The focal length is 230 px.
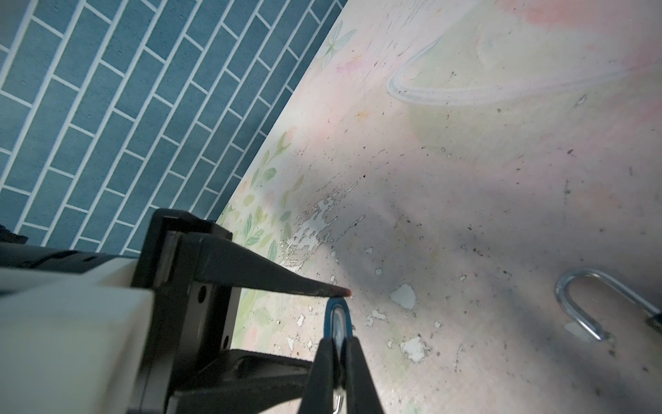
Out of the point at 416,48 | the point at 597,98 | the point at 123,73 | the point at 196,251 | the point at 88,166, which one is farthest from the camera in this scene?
the point at 88,166

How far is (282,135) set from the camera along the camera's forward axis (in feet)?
1.588

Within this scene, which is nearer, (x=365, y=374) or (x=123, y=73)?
(x=365, y=374)

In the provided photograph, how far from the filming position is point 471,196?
18.1 centimetres

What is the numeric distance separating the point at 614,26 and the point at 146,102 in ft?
2.162

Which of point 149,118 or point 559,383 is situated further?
point 149,118

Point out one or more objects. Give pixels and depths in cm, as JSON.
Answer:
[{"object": "key", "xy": [336, 319], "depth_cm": 10.9}]

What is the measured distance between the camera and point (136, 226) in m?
0.558

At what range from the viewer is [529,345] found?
0.131 m

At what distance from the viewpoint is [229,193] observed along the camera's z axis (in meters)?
0.631

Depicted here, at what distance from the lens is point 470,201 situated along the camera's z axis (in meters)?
0.181

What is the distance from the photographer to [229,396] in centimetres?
9.9

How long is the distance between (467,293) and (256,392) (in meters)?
0.140

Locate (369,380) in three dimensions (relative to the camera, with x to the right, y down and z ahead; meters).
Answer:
(0.010, 0.047, 0.071)

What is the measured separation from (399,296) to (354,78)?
12.53 inches

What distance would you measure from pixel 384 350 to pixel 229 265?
0.139m

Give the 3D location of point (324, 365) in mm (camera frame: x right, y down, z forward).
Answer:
(-4, 46, 78)

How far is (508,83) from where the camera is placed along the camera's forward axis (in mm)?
194
